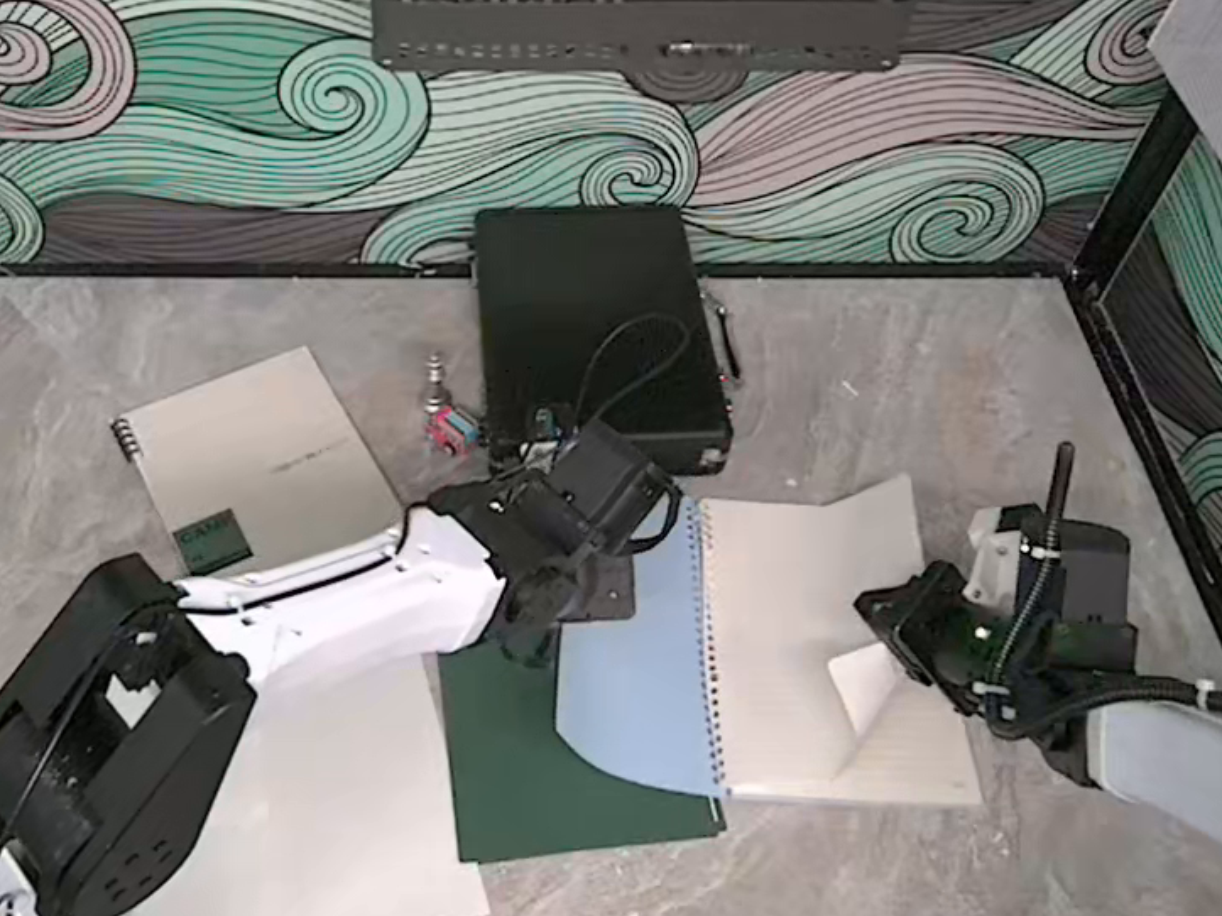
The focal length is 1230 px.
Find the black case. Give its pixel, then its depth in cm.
(563, 289), 116.6 cm
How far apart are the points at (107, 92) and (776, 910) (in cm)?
87.3
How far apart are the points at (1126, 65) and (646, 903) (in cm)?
83.6
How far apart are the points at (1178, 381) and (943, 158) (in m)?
0.299
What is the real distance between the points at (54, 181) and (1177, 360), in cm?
108.0
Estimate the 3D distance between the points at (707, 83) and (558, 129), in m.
0.141
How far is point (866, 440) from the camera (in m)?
1.104
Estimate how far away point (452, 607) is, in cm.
61.3
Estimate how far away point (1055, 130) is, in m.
1.176
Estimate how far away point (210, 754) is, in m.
0.485
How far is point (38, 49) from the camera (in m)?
1.097
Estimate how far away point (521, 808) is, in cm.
88.8
